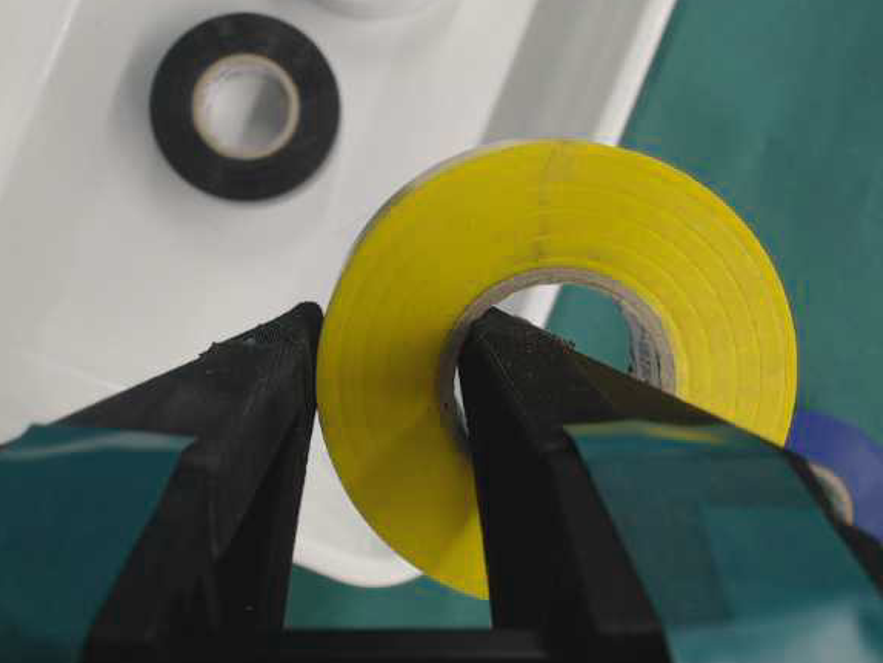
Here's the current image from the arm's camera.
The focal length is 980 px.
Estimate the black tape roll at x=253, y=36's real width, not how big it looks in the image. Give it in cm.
6.6cm.

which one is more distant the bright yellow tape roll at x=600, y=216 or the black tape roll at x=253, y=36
The black tape roll.

